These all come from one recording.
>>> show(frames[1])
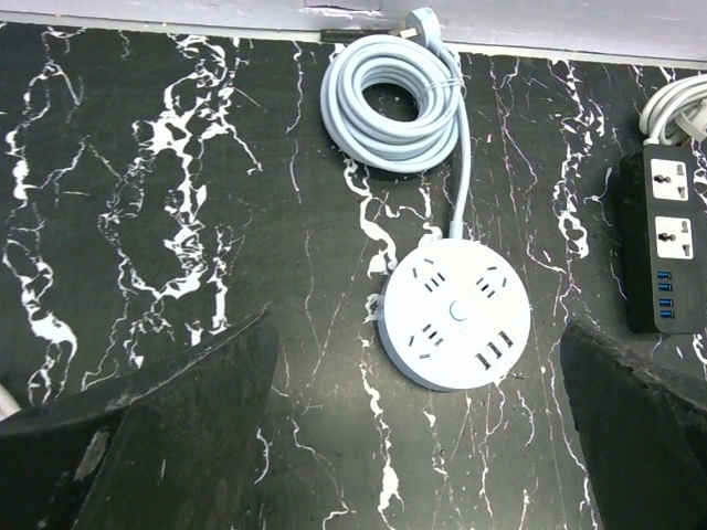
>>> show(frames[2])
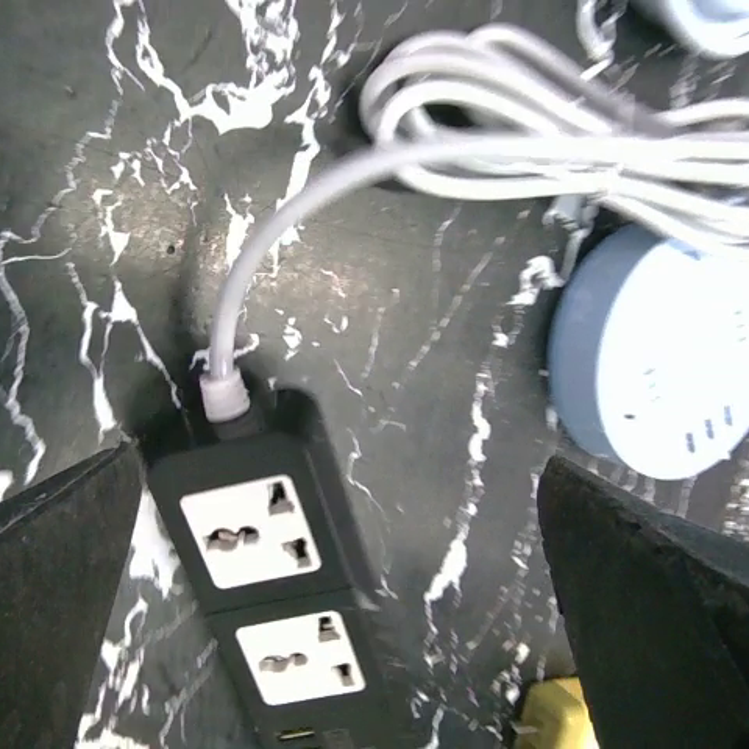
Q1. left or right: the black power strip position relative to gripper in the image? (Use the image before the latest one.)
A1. right

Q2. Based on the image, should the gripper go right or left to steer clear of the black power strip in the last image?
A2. right

